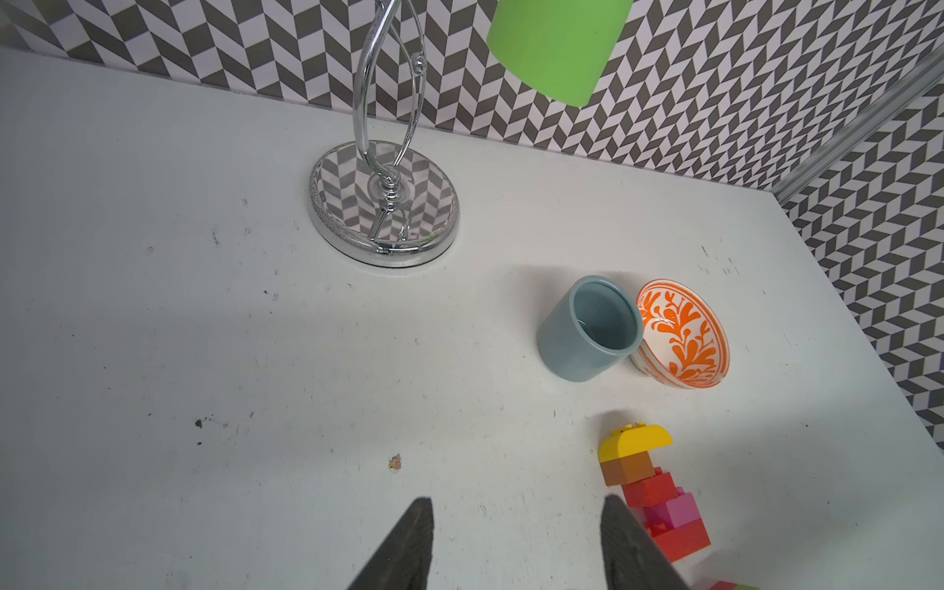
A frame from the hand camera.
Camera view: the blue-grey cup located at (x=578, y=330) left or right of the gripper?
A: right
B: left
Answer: A
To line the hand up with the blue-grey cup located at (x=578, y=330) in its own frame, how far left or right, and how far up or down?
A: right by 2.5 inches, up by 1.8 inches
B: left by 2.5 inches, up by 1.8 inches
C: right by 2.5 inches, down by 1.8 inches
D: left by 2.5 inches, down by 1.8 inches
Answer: C
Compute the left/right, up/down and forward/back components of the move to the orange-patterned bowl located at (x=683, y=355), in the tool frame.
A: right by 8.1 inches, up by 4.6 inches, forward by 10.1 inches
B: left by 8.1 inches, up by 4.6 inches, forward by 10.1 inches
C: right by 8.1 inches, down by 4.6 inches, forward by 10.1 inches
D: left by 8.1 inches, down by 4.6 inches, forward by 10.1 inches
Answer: C
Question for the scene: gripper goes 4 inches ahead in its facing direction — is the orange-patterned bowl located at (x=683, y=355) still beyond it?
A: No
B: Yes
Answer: B
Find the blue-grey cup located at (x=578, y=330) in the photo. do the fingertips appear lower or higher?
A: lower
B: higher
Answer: A
